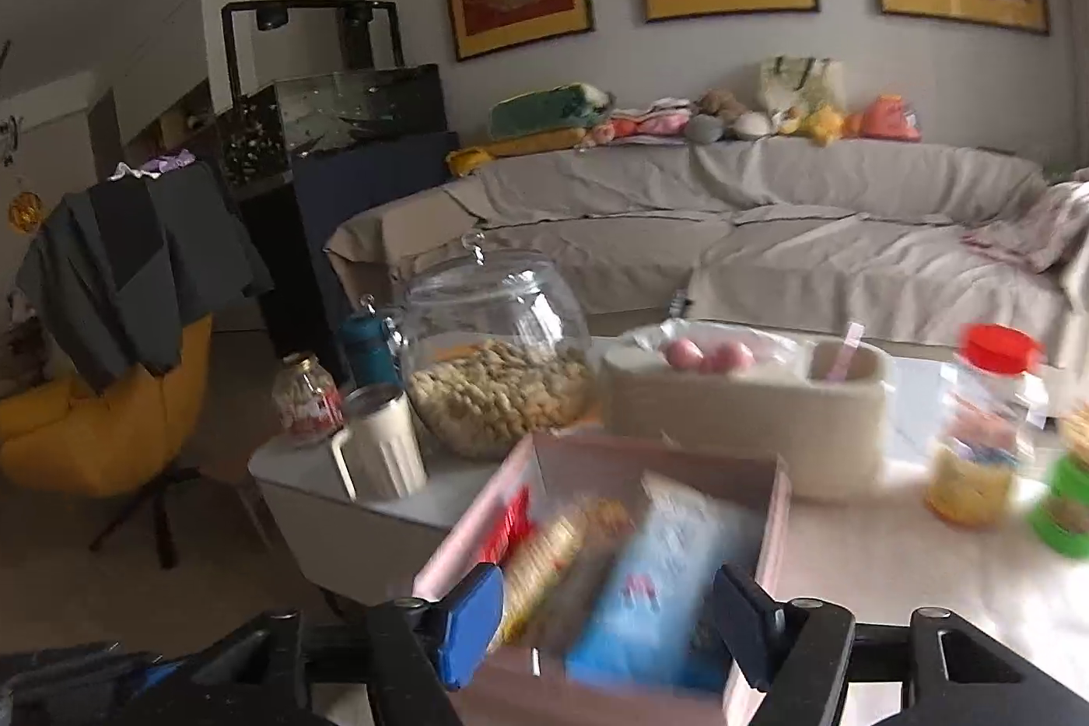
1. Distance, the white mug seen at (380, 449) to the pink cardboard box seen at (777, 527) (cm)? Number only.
54.0
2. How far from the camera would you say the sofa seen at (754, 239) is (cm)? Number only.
158.2
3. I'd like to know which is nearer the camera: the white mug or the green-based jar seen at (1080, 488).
green-based jar
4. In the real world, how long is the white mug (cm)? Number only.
15.7
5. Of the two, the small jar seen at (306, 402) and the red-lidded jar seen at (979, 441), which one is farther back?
small jar
